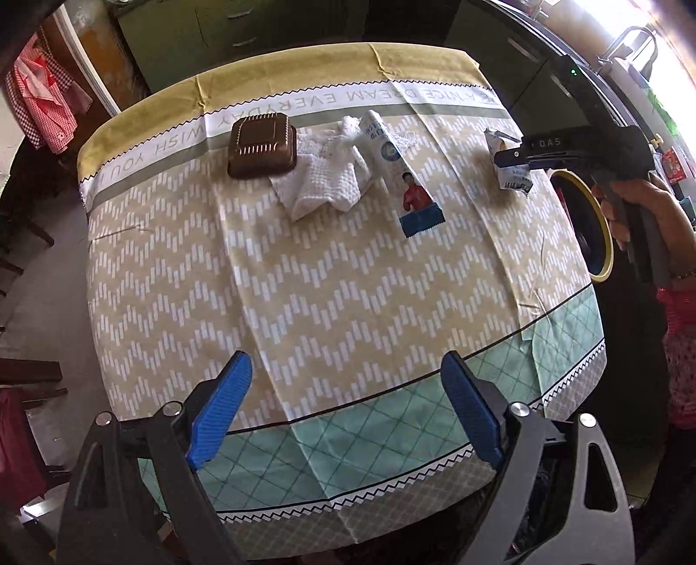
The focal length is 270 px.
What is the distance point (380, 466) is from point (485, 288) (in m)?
0.19

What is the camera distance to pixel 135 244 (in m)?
0.21

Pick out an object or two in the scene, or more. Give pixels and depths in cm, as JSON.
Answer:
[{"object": "wrapper", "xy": [513, 171], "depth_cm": 23.9}, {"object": "patterned tablecloth", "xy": [348, 281], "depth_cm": 22.0}, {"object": "crumpled white paper towel", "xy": [322, 182], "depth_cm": 21.3}, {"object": "brown plastic box", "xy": [262, 145], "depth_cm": 20.8}]

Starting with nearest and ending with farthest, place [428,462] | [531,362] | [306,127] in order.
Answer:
1. [428,462]
2. [531,362]
3. [306,127]

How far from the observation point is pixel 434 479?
18.9 cm

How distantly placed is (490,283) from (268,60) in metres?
0.38

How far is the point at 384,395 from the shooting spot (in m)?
0.20

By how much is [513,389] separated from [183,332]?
314 mm

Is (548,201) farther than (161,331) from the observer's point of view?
Yes

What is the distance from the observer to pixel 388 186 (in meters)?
0.22

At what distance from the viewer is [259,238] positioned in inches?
8.64

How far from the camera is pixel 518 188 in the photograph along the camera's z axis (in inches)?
9.72

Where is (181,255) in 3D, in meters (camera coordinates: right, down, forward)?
(-0.149, -0.027, 0.210)

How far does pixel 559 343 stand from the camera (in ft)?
0.75

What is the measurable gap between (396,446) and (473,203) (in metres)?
0.25

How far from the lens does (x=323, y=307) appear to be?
0.701 ft

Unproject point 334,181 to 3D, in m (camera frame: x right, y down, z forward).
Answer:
(-0.009, -0.086, 0.210)

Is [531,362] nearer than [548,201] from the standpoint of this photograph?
Yes
